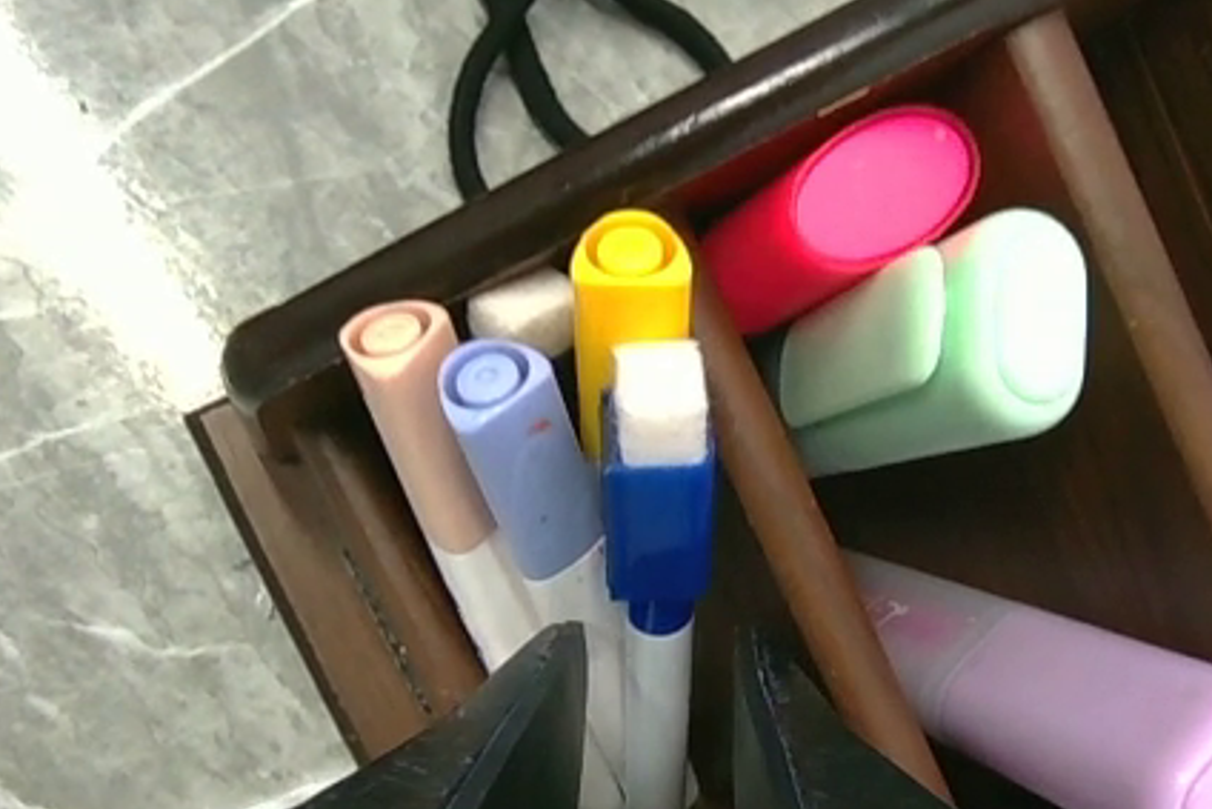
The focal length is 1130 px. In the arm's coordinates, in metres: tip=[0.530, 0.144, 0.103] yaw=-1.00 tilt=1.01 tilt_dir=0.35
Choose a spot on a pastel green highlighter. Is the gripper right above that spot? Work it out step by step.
Pastel green highlighter: at (953, 350)
Spot straight below the gripper: (652, 653)
Error right in the picture ≈ 0.018 m
Error up in the picture ≈ 0.031 m
Picture right, in the arm's axes = (cos(yaw), sin(yaw)) = (cos(-1.00), sin(-1.00)) = (0.540, -0.841)
Picture up, in the arm's axes = (-sin(yaw), cos(yaw)) = (0.841, 0.540)
Move = error right × picture right + error up × picture up = 0.018 × (0.540, -0.841) + 0.031 × (0.841, 0.540) = (0.036, 0.002) m
Goal = tip + move = (0.530, 0.144) + (0.036, 0.002) = (0.566, 0.146) m
Length of the move = √(0.036² + 0.002²) = 0.036 m
Lined up (within 0.02 m)? 0.036 ≥ 0.02, so no
